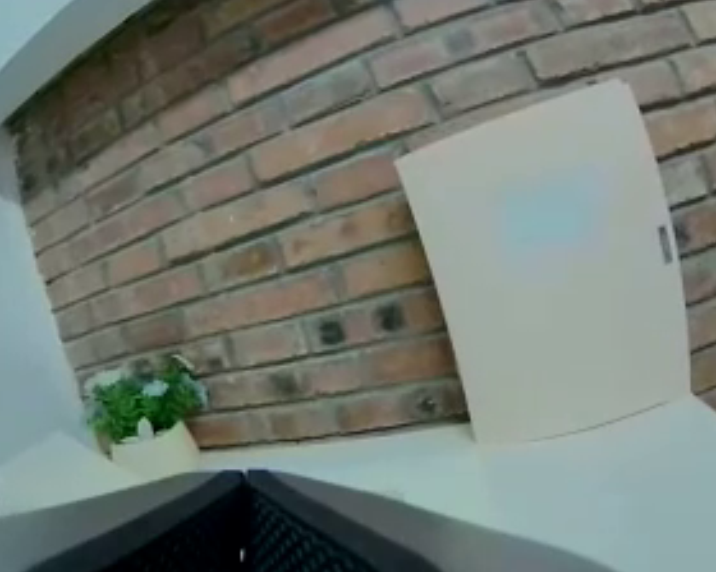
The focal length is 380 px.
Q1. What's the z-distance of the point at (561, 1) from the camera (inches)?
A1. ~15.9 inches.

Q2. Of the two, the point at (113, 277) and the point at (154, 501), which is closest to the camera?
A2. The point at (154, 501).

Q3. What is the depth value of the point at (62, 144) (inches)?
A3. ~20.3 inches.

Q4. Say how far the point at (354, 210) is from the point at (561, 1). (in inches)
A4. ~14.4 inches.

